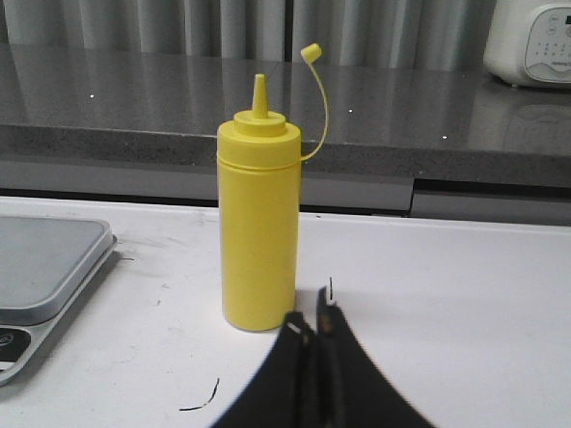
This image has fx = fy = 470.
<question>Tell me the sideways offset of the bottle at pixel (260, 159) relative to the end effector. In centimeters, please. Write numbers in words.</question>
<answer>left by four centimetres</answer>
<question>left or right of the jaws: the scale at pixel (50, 255)</question>
<answer>left</answer>
<question>Along the line the hand is pointing, how far ahead of the fingertips does the bottle at pixel (260, 159) lie? In centimeters, please. Write numbers in words.</question>
<answer>twenty-two centimetres</answer>
<question>how far do the fingers have to go forward to get to the scale at pixel (50, 255)
In centimeters, please. Write numbers in words.</question>
<answer>twenty-eight centimetres</answer>
